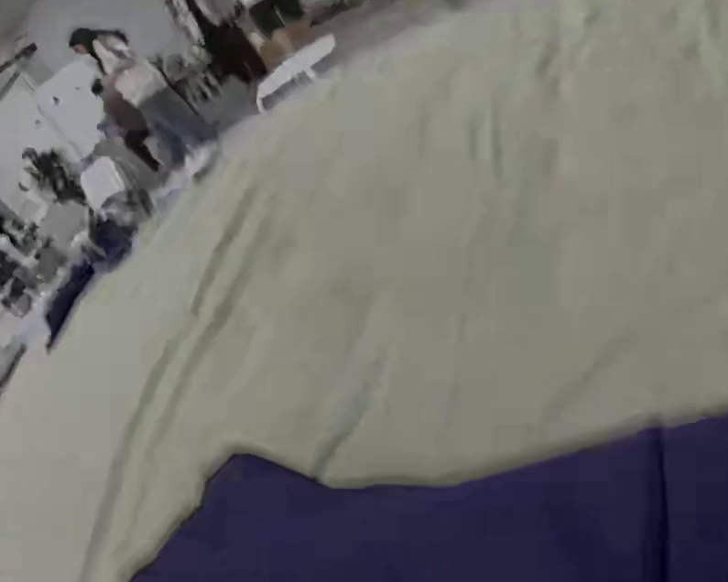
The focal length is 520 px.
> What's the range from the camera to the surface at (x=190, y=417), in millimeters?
Approximately 406 millimeters.
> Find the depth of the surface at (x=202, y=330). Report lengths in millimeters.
Approximately 496 millimeters.
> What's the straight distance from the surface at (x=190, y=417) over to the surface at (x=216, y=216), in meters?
Approximately 0.397 meters.
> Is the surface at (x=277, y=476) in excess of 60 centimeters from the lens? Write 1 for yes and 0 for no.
0
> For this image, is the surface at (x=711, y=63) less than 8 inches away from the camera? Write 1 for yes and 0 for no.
0
